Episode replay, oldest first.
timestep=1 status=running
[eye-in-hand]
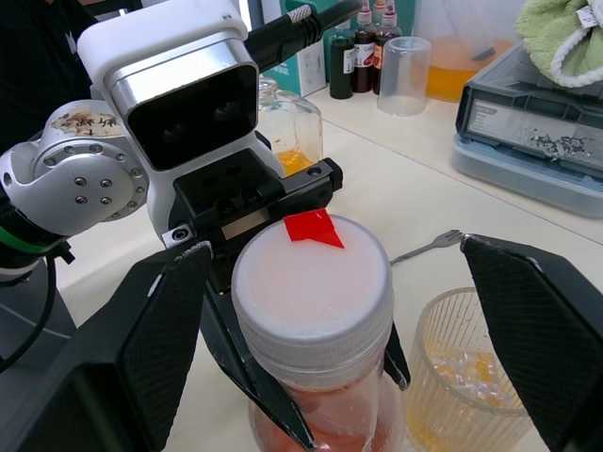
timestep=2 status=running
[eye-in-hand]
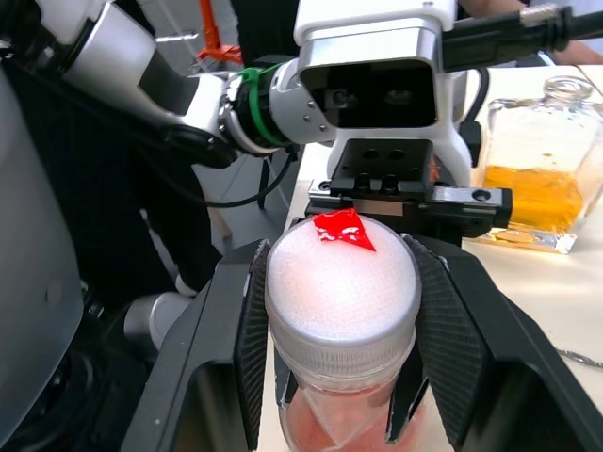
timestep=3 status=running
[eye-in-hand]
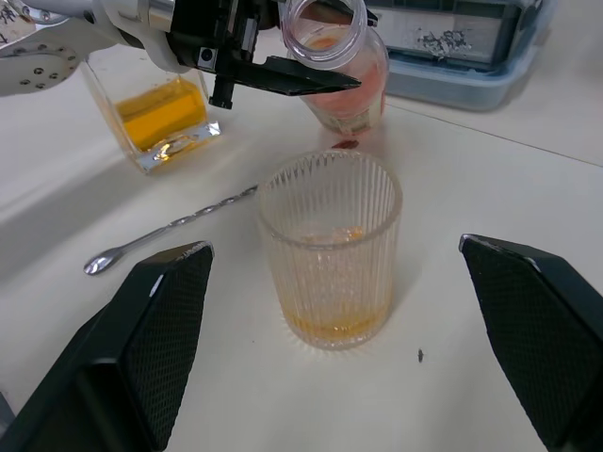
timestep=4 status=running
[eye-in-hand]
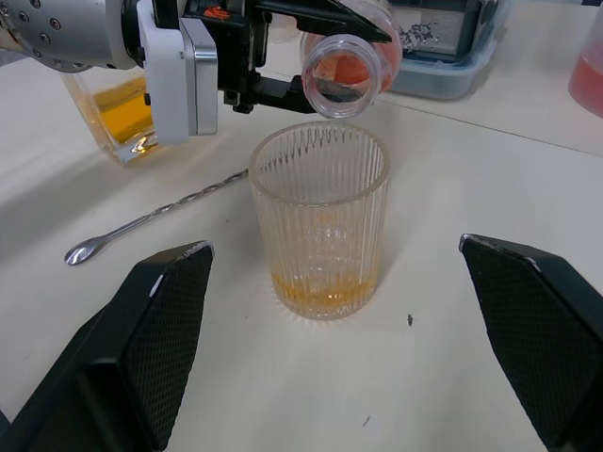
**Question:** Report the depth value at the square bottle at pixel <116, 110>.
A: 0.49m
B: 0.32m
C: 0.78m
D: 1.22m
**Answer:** B

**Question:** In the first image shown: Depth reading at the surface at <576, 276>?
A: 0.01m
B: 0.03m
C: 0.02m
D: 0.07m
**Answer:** D

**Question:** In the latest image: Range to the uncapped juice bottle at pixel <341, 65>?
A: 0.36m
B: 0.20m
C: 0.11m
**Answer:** B

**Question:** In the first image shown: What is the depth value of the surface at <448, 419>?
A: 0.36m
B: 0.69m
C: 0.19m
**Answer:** C

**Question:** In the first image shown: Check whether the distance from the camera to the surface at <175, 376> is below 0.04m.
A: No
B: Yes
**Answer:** A

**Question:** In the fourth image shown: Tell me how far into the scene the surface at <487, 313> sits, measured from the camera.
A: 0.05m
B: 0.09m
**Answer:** B

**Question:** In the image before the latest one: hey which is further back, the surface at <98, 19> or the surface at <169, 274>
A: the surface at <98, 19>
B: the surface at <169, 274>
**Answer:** A

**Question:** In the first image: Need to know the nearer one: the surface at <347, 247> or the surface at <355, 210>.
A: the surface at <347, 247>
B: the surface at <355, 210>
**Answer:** A

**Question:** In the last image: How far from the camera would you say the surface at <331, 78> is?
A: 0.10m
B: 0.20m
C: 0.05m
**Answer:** B

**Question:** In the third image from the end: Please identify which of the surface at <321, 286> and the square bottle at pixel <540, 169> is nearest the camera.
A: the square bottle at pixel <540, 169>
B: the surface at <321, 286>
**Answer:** B

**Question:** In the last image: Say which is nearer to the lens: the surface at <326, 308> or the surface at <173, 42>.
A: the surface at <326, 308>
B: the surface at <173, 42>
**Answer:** B

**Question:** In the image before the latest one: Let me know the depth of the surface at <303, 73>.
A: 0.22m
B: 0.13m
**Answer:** A

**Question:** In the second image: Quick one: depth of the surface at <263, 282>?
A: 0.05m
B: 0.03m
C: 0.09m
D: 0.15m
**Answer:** C

